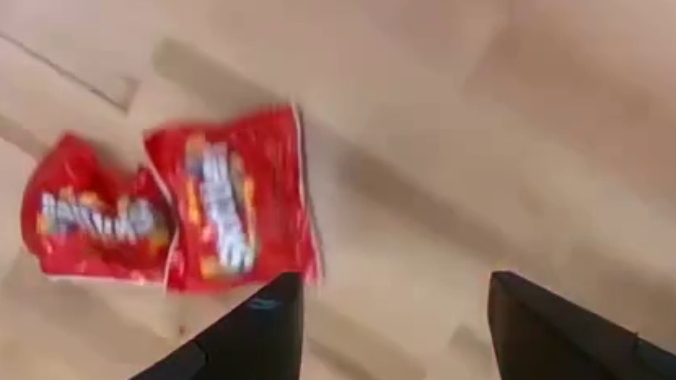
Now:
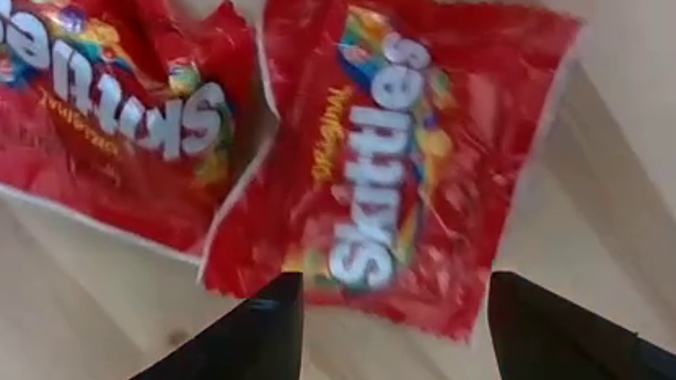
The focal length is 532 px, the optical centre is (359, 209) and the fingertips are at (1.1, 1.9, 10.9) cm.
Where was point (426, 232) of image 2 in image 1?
[260, 228]
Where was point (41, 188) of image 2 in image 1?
[97, 272]
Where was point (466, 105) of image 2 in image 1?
[252, 162]
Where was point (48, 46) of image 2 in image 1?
[71, 211]
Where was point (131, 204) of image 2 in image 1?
[130, 266]
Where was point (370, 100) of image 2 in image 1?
[206, 178]
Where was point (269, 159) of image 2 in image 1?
[180, 223]
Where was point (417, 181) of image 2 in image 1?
[244, 206]
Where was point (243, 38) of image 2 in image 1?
[147, 175]
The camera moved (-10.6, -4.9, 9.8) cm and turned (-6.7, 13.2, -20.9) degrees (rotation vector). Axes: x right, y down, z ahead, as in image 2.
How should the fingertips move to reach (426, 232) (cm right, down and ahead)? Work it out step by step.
Same point in image 1: (260, 228)
Lens distortion: small
With the camera's turn undone = (260, 228) rotated by (6.7, -13.2, 20.9) degrees = (138, 103)
Disparity in x = 138 - 426 = -288 px
Pixels from centre = 138 - 359 = -221 px
Depth = (focal length · move right - pixels from centre · move ahead) / disparity = (532 · (-10.6) - (-221) · 9.8) / (-288) = (-5639.2 - (-2165.8)) / (-288) = -3473.4 / (-288) = 12.1 cm
Right of the camera = (x - centre x) · depth / focal length = (426 - 359) · 12.1 / 532 = 1.5 cm
Down from the camera = (y - centre y) · depth / focal length = (232 - 209) · 12.1 / 532 = 0.5 cm
Offset = (right, down, depth) - fingertips = (1.5, 0.5, 12.1) - (1.1, 1.9, 10.9) = (0.4, -1.4, 1.2) cm
Between the fingers? maybe
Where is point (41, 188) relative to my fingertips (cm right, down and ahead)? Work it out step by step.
Same point in image 1: (97, 272)
Lens distortion: small
With the camera's turn undone = (97, 272) rotated by (6.7, -13.2, 20.9) degrees = (-72, 77)
Disparity in x = -72 - 41 = -113 px
Pixels from centre = -72 - 359 = -431 px
Depth = (focal length · move right - pixels from centre · move ahead) / disparity = (532 · (-10.6) - (-431) · 9.8) / (-113) = (-5639.2 - (-4223.8)) / (-113) = -1415.4 / (-113) = 12.5 cm
Right of the camera = (x - centre x) · depth / focal length = (41 - 359) · 12.5 / 532 = -7.5 cm
Down from the camera = (y - centre y) · depth / focal length = (188 - 209) · 12.5 / 532 = -0.5 cm
Offset = (right, down, depth) - fingertips = (-7.5, -0.5, 12.5) - (1.1, 1.9, 10.9) = (-8.6, -2.4, 1.6) cm
Between the fingers? no
